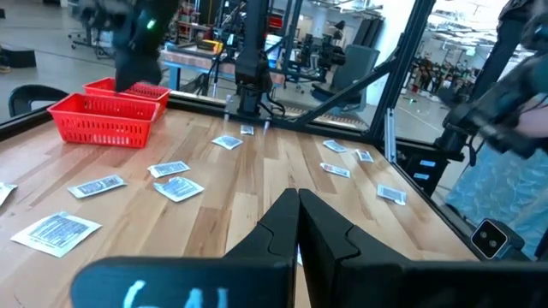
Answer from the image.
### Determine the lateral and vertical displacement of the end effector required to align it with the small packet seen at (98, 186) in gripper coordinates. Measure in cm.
Left 25.4 centimetres / down 11.1 centimetres

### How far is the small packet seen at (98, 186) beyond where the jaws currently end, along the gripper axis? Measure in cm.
24.1 centimetres

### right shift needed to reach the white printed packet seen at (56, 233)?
No

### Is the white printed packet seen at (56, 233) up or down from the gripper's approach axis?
Down

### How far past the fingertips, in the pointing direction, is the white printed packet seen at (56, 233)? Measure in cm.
14.9 centimetres

